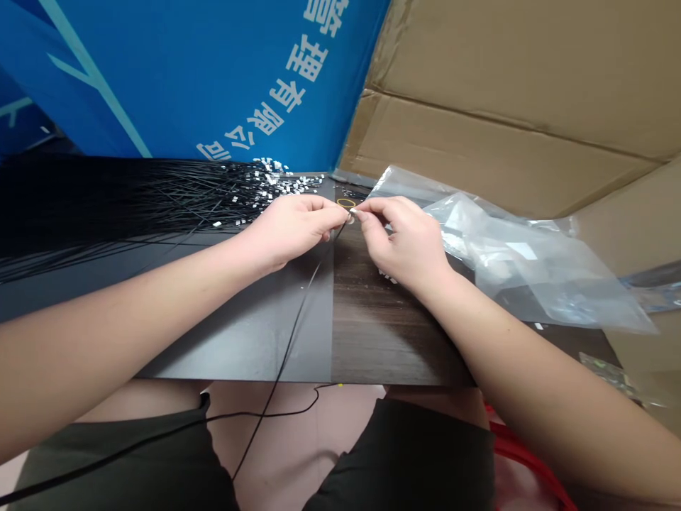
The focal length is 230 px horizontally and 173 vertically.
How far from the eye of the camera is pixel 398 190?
16.80 inches

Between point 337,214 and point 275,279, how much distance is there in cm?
13.4

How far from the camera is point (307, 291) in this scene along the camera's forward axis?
27.3 centimetres

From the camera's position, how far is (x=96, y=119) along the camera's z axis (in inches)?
10.14

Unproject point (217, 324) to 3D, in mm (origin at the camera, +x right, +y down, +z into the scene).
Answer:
(-129, 94, 225)

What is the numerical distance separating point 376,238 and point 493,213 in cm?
32.7

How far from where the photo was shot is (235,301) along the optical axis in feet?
0.813

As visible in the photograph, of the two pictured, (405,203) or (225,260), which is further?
(405,203)

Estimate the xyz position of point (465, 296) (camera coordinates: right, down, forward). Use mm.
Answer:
(121, 52, 229)

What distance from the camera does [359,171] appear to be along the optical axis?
17.29 inches

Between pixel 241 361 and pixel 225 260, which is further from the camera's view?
pixel 241 361

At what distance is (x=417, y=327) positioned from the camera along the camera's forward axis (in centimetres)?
27.3

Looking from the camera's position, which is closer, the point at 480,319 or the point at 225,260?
the point at 225,260

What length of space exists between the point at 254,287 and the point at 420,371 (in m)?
0.215

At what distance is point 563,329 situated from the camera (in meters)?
0.349

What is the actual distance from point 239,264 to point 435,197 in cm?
39.9

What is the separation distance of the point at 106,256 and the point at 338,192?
37.1 cm

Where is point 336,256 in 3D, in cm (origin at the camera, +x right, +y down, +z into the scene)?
(-0.7, 0.2, 31.9)

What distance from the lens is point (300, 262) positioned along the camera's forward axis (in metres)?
0.306

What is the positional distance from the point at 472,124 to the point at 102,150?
20.65 inches

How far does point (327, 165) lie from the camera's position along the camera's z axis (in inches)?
17.96
